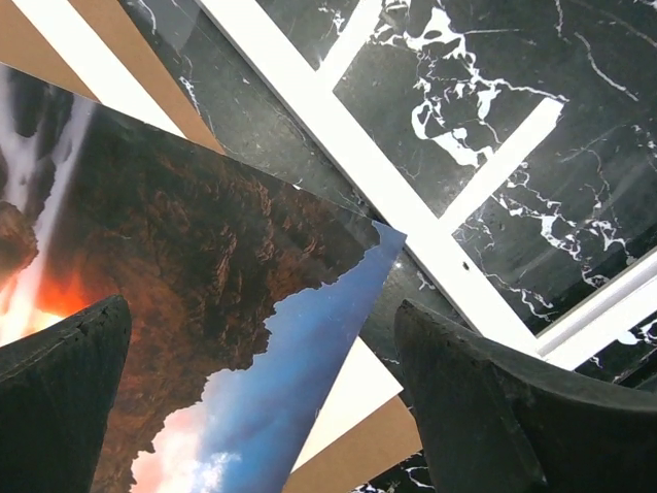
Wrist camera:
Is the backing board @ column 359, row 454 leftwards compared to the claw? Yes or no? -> no
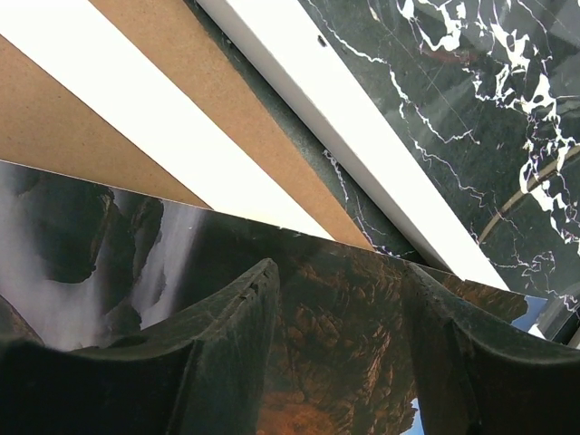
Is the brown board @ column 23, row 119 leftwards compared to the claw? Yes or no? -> yes
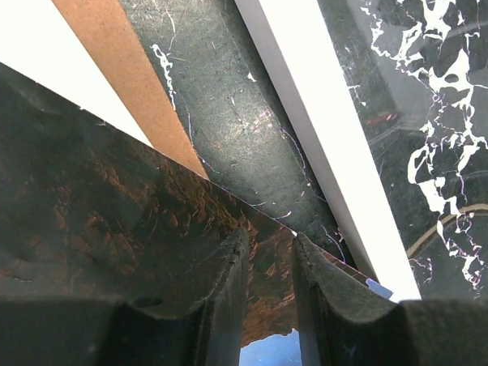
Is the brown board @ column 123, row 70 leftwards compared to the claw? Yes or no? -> yes
